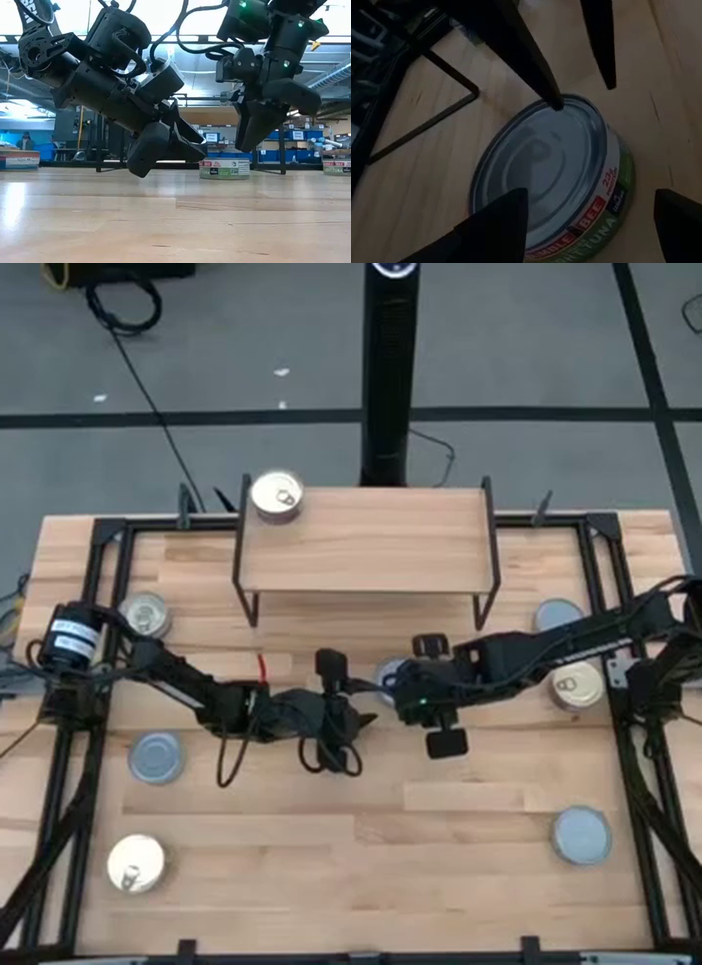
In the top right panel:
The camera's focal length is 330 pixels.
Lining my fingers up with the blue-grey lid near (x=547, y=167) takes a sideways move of 0.020 metres left.
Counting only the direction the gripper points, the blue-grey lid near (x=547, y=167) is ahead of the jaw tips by 0.049 metres.
